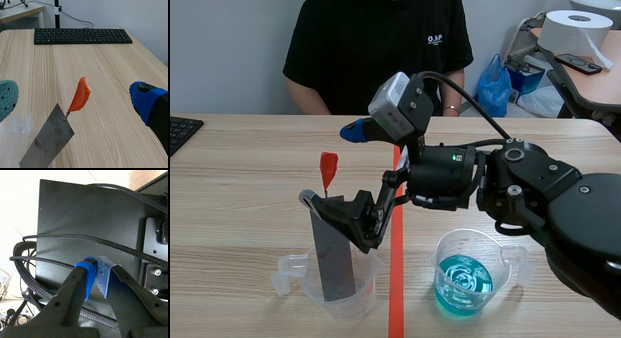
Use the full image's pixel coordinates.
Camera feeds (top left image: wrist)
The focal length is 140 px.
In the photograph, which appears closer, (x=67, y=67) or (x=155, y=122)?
(x=155, y=122)

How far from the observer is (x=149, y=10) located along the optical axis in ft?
1.99

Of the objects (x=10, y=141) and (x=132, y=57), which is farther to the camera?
(x=132, y=57)

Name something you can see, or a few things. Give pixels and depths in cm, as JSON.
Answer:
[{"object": "keyboard", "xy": [83, 36], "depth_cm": 57.8}, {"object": "strip", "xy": [48, 140], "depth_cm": 17.5}]

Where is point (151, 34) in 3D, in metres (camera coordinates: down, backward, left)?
(-0.241, -0.656, -0.331)

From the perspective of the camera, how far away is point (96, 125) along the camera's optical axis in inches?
11.78

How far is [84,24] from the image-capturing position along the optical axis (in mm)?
805

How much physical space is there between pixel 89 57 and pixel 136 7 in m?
0.37

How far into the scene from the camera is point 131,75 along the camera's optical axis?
43.6 centimetres

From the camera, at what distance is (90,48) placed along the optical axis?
0.54m

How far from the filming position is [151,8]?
59.9 cm

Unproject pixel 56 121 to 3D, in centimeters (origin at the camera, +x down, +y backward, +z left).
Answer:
(4.5, -16.6, 3.3)

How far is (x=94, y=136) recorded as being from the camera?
28.1 cm

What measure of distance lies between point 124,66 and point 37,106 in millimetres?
308

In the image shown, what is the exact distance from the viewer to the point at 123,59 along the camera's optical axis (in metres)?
0.50

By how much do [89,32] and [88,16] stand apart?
22.4 cm

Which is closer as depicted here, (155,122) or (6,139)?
(155,122)

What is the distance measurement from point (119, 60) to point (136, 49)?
4.86 inches
